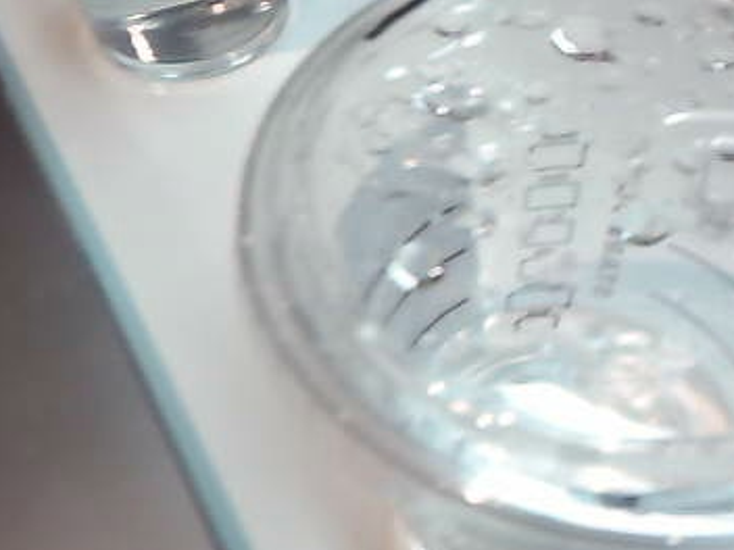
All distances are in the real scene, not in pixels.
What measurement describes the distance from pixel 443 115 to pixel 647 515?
0.208 feet

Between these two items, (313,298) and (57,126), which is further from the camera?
(57,126)

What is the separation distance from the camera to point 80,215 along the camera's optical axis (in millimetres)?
264

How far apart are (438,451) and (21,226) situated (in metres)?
0.17

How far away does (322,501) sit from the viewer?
0.676 feet

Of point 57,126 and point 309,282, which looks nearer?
point 309,282

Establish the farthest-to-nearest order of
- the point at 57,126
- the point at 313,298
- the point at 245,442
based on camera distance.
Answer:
the point at 57,126
the point at 245,442
the point at 313,298

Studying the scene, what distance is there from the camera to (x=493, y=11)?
13.2 centimetres

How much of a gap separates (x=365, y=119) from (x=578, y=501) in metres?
0.06

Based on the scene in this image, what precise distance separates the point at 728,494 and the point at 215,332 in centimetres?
16.2

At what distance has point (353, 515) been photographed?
8.01 inches

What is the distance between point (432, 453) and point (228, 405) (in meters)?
0.13

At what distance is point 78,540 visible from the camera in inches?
7.28

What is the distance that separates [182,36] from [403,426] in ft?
0.68

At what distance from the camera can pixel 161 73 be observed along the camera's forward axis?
0.29 metres

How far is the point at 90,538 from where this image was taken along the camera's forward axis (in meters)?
0.18

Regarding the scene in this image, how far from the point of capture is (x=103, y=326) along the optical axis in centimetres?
21.6

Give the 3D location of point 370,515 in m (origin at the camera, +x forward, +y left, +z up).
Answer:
(0.203, -0.001, -0.052)

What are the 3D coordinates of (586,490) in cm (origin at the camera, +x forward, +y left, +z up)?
(9.4, -2.2, -2.2)

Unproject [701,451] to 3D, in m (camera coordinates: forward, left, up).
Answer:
(0.096, -0.034, -0.018)

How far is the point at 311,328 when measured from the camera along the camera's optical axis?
10.8 centimetres

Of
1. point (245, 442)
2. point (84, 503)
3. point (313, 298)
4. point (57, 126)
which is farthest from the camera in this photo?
point (57, 126)
